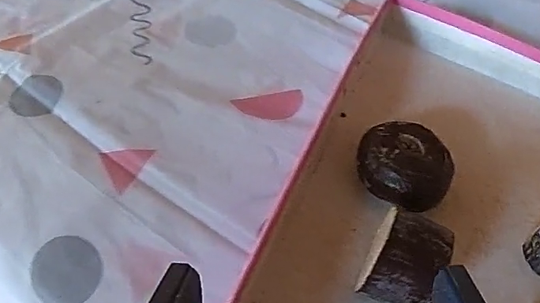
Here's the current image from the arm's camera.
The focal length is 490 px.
How wide is the dark round fruit at <404, 162>, for grasping purposes (meters)? Return JSON.
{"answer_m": 0.045}
Give me the depth of the dark round fruit at <404, 162>. Give it in meters. Return JSON.
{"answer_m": 0.207}
